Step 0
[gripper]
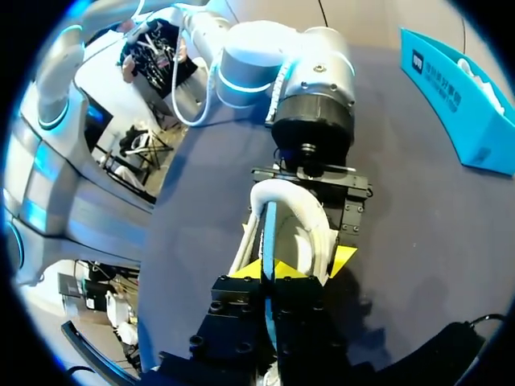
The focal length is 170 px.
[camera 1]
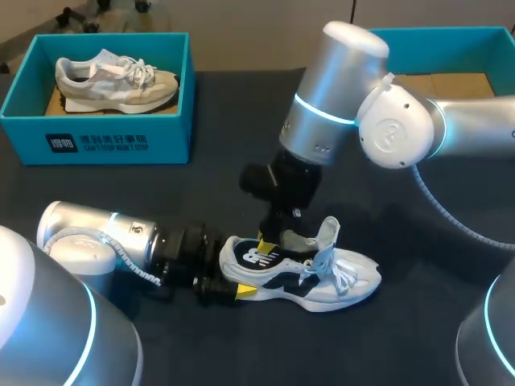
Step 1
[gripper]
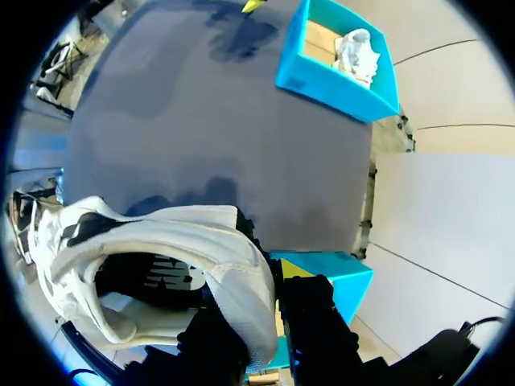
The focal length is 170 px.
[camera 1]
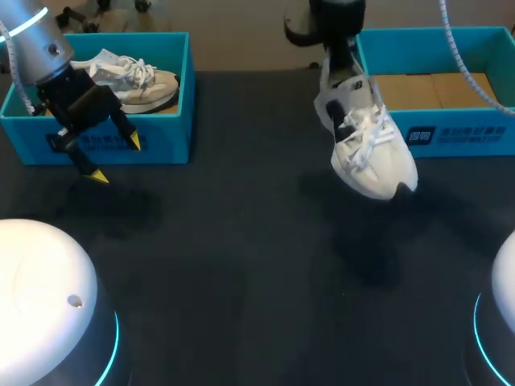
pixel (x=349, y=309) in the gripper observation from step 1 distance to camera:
0.373 m
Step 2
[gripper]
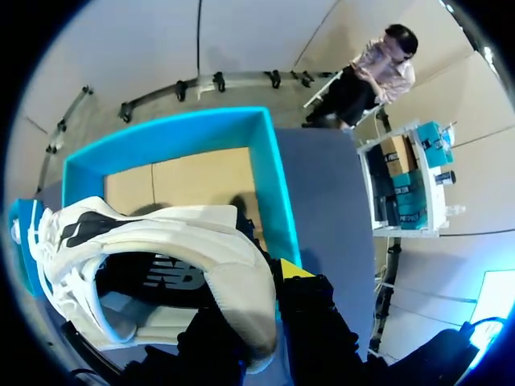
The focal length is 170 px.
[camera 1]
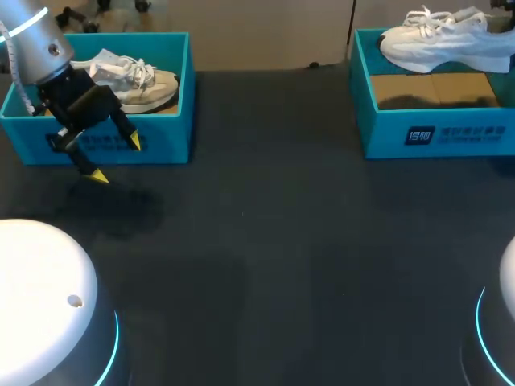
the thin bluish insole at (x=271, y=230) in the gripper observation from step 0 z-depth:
0.103 m
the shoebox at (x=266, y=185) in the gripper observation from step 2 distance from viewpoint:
0.273 m
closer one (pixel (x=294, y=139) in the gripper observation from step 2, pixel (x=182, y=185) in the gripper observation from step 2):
pixel (x=182, y=185) in the gripper observation from step 2
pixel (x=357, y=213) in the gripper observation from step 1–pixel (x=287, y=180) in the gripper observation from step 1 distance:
0.253 m
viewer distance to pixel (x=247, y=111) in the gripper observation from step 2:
0.215 m
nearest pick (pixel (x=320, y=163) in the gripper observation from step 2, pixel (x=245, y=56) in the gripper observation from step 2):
pixel (x=320, y=163) in the gripper observation from step 2
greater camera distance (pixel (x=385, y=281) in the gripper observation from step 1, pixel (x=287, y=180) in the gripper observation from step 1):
pixel (x=385, y=281) in the gripper observation from step 1
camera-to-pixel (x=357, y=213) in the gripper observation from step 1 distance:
0.467 m
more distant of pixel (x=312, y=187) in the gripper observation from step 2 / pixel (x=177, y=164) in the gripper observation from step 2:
pixel (x=312, y=187) in the gripper observation from step 2
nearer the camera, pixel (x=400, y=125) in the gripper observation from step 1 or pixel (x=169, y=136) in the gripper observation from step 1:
pixel (x=169, y=136) in the gripper observation from step 1
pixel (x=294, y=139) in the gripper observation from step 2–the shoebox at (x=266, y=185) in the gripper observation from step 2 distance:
0.182 m
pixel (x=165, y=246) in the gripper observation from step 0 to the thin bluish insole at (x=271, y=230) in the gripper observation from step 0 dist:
0.281 m
